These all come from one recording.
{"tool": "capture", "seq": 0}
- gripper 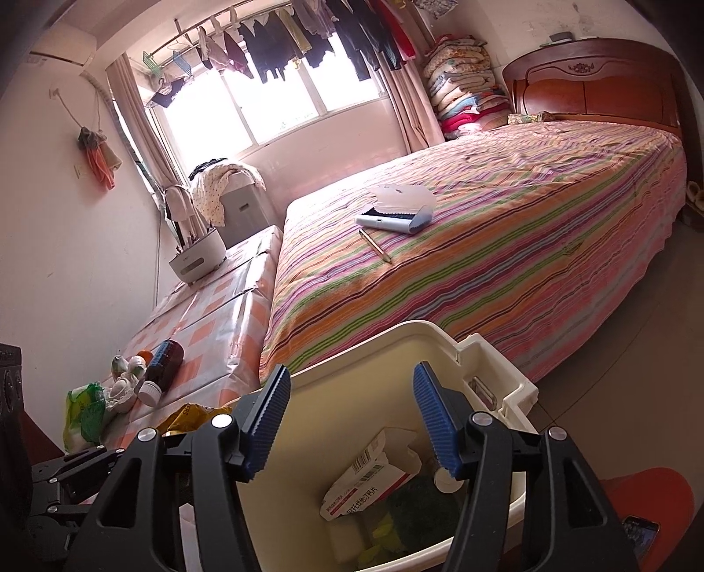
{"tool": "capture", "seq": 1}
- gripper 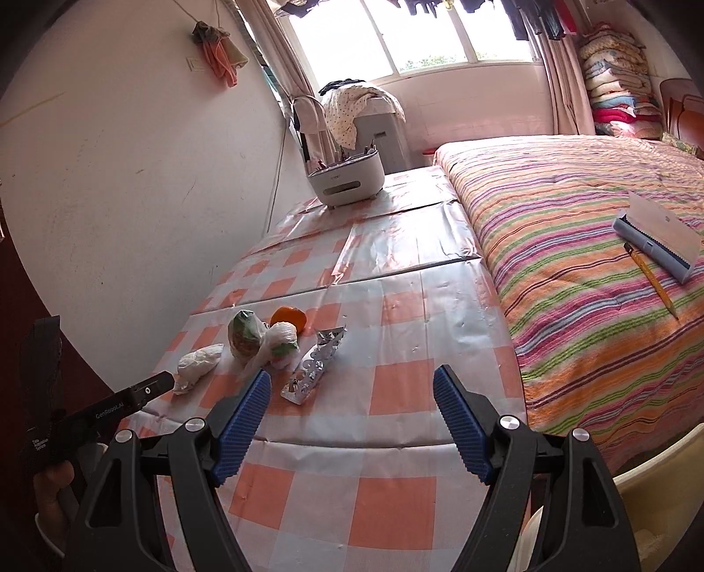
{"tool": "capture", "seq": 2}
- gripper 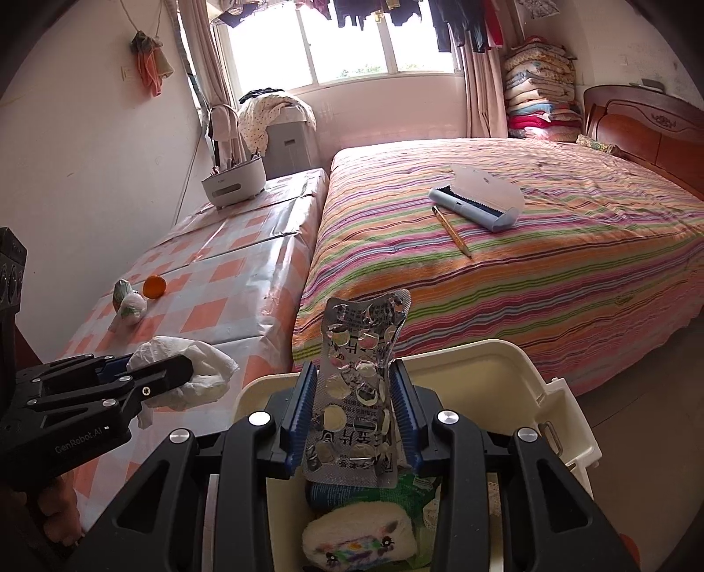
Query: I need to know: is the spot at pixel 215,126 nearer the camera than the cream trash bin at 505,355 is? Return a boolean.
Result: false
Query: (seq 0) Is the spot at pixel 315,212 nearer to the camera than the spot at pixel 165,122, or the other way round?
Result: spot at pixel 315,212
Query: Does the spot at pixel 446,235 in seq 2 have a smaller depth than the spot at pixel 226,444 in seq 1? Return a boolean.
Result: false
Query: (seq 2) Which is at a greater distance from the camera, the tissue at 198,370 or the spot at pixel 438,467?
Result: tissue at 198,370
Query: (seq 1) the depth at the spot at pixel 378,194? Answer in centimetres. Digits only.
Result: 72.4
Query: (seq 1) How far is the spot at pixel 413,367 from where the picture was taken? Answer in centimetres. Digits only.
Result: 23.6
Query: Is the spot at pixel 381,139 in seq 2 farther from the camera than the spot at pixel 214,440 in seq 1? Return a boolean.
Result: true
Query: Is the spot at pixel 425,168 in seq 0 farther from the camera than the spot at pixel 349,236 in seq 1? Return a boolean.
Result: true
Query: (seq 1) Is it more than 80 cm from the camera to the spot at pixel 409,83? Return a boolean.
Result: true
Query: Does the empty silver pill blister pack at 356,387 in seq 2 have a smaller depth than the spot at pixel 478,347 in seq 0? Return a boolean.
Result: true
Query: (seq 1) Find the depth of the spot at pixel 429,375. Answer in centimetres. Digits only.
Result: 22.2
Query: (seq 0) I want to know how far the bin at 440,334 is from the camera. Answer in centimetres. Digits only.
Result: 19.3
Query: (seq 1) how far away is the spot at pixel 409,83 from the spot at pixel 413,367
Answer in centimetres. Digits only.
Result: 259.0
